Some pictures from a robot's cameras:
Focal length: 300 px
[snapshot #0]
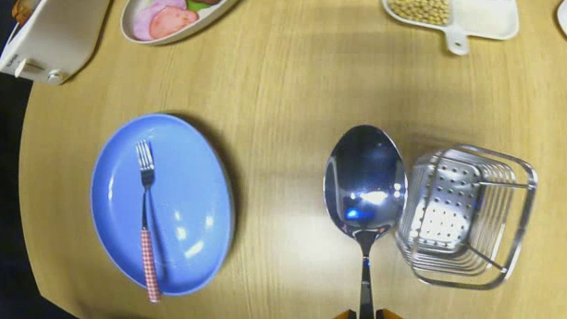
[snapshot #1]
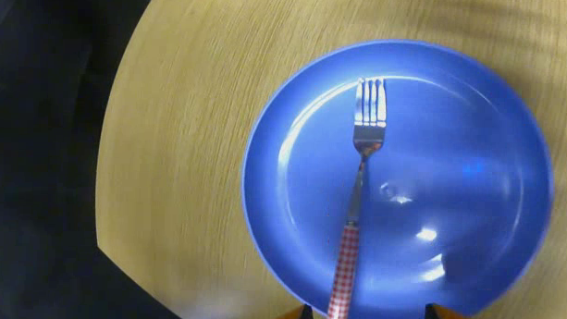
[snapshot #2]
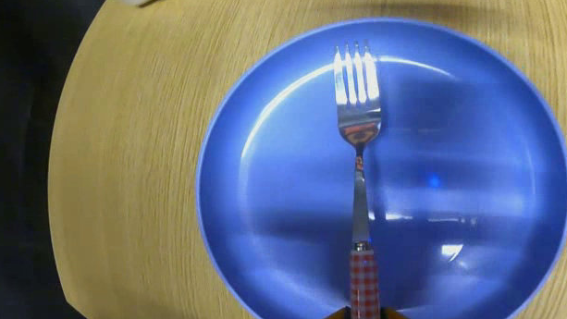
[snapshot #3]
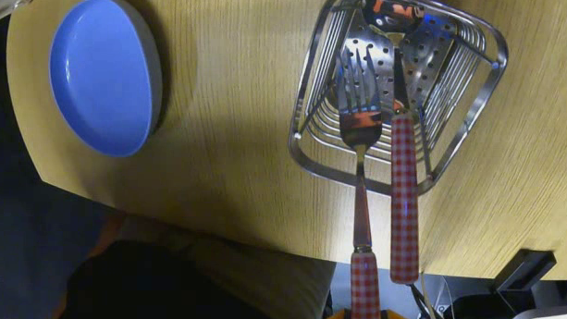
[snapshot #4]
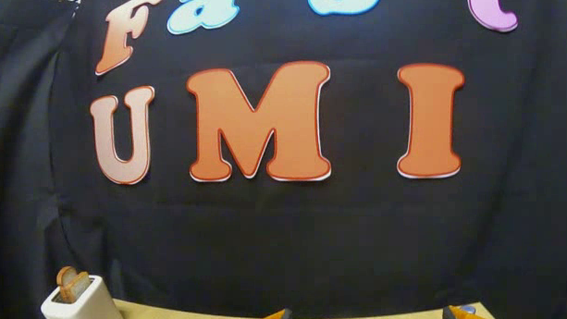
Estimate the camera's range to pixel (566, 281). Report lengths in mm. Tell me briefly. Close to 526mm.
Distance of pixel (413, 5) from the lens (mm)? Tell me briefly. 635mm or so.
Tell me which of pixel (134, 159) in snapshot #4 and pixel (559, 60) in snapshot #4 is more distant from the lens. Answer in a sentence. My answer is pixel (134, 159) in snapshot #4.
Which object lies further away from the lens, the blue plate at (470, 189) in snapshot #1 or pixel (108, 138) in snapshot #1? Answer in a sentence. Pixel (108, 138) in snapshot #1 is the more distant one.
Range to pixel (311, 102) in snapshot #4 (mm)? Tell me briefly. 702mm from the camera.
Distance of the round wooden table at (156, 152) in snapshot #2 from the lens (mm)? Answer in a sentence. That's 246mm.
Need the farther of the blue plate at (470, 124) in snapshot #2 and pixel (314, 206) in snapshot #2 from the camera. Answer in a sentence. Pixel (314, 206) in snapshot #2 is the farther one.
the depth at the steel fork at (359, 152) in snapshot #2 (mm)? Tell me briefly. 153mm from the camera.
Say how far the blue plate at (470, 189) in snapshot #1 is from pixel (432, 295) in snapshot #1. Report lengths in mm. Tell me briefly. Straight line: 86mm.
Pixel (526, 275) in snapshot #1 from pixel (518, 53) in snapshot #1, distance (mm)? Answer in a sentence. It comes to 186mm.
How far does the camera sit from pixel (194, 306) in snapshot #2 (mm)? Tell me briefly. 223mm.
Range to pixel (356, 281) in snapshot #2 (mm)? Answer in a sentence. It's 117mm away.
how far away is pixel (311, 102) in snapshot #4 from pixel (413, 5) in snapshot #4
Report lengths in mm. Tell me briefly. ~399mm
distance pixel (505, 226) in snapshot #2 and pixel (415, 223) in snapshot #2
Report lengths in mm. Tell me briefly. Looks like 51mm.
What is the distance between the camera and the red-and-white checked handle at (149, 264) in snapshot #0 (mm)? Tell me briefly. Roughly 288mm.
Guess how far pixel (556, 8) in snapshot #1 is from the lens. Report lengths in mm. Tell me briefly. Approximately 134mm.
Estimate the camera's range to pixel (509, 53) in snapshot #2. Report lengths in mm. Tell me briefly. Roughly 143mm from the viewpoint.
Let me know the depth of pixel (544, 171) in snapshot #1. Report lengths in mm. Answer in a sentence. I'd say 121mm.
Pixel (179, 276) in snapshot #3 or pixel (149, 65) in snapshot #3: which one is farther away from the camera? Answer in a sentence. Pixel (179, 276) in snapshot #3 is the more distant one.
